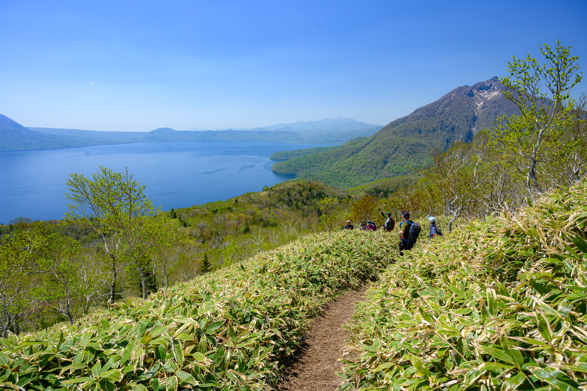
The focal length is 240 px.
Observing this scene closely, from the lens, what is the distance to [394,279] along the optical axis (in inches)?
144

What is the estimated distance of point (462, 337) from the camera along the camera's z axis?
177cm

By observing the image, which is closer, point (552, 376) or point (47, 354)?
point (552, 376)

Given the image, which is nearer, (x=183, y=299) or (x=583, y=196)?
(x=583, y=196)

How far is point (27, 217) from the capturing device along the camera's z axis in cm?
7794

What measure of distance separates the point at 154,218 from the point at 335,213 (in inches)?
865

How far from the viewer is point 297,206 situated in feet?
261

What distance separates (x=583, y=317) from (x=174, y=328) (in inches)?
124

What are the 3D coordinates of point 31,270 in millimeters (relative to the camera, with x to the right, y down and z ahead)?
(-15199, 4333, 13977)

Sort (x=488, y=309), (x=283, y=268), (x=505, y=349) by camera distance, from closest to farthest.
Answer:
(x=505, y=349), (x=488, y=309), (x=283, y=268)

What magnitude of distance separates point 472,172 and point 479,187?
8.52 feet

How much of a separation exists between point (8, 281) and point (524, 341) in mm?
20033

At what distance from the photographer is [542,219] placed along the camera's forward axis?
2.30 meters

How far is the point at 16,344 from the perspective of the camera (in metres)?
2.14

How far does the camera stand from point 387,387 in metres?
2.13

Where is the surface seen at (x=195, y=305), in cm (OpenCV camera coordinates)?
(-128, 143, 316)

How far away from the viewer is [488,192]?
561 inches

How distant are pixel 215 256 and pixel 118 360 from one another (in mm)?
35236

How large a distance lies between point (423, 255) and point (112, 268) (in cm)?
1896

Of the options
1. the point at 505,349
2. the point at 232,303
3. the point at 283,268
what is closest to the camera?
the point at 505,349

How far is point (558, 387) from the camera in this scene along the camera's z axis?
1.20 m

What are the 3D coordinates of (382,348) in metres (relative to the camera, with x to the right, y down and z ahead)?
(0.92, 1.58, 2.50)
